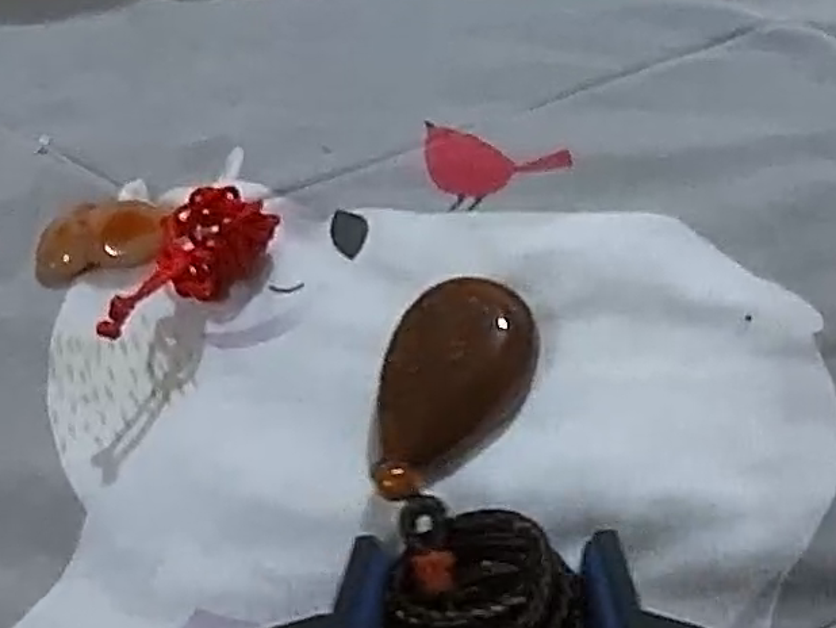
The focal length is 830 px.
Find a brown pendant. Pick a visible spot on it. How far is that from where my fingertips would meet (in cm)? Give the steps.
Where the fingertips would meet: at (487, 567), depth ≈ 12.9 cm
Brown pendant: at (459, 362), depth ≈ 13.7 cm
Forward = object depth - fingertip depth = 13.7 - 12.9 = 0.8 cm
Right of the fingertips ≈ -0.5 cm
Down from the fingertips ≈ -3.3 cm
Distance = √(forward² + right² + down²) = √(0.8² + (-0.5)² + (-3.3)²) = 3.4 cm
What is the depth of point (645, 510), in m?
0.131
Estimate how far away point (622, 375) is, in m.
0.142
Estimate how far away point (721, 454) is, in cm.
13.4
